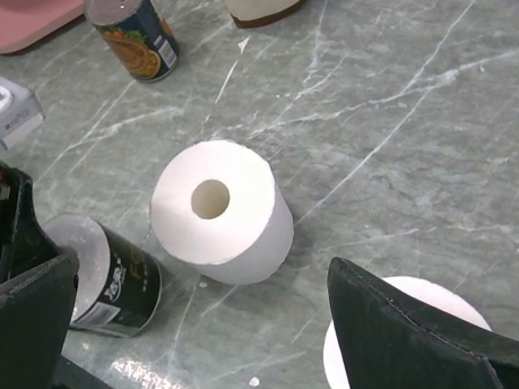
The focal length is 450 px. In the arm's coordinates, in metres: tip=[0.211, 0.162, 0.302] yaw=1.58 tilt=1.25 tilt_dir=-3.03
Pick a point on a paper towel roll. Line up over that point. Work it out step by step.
Paper towel roll: at (221, 216)
Where the gripper would land: (310, 341)
Gap right in the image ≈ -0.053 m
Gap up in the image ≈ 0.091 m
Image right, in the arm's axes = (cos(yaw), sin(yaw)) = (cos(1.58), sin(1.58)) = (-0.009, 1.000)
Image up, in the arm's axes = (-sin(yaw), cos(yaw)) = (-1.000, -0.009)
Move = gap right × image right + gap up × image up = -0.053 × (-0.009, 1.000) + 0.091 × (-1.000, -0.009) = (-0.091, -0.054) m
New position = tip + move = (0.211, 0.162) + (-0.091, -0.054) = (0.120, 0.108) m
Length of the move = √((-0.091)² + (-0.054)²) = 0.106 m
Lined up to begin with (within 0.02 m)? 0.106 ≥ 0.02, so no
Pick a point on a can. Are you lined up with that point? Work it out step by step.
Can: at (120, 9)
Where the gripper would land: (310, 341)
Gap right in the image ≈ -0.162 m
Gap up in the image ≈ 0.334 m
Image right, in the arm's axes = (cos(yaw), sin(yaw)) = (cos(1.58), sin(1.58)) = (-0.009, 1.000)
Image up, in the arm's axes = (-sin(yaw), cos(yaw)) = (-1.000, -0.009)
Move = gap right × image right + gap up × image up = -0.162 × (-0.009, 1.000) + 0.334 × (-1.000, -0.009) = (-0.333, -0.165) m
New position = tip + move = (0.211, 0.162) + (-0.333, -0.165) = (-0.122, -0.003) m
Length of the move = √((-0.333)² + (-0.165)²) = 0.372 m
Lined up (within 0.02 m)? 0.372 ≥ 0.02, so no
